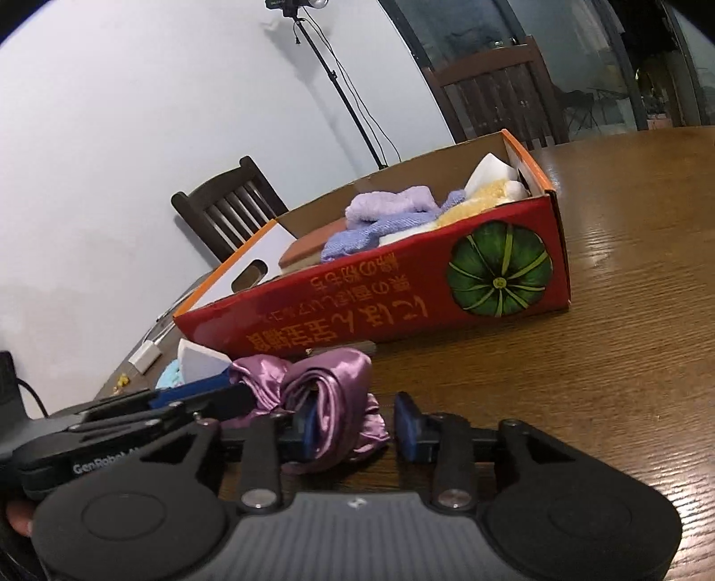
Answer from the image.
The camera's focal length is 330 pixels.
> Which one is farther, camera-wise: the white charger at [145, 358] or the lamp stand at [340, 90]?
It would be the lamp stand.
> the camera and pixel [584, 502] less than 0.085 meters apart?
yep
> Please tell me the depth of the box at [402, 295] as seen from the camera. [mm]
Its depth is about 191 millimeters.
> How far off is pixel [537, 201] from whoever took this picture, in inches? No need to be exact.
Pixel [537, 201] sits about 5 inches away.
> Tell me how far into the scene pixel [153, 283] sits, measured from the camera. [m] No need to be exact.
The depth is 0.73 meters.
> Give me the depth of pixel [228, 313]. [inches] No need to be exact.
It's 10 inches away.
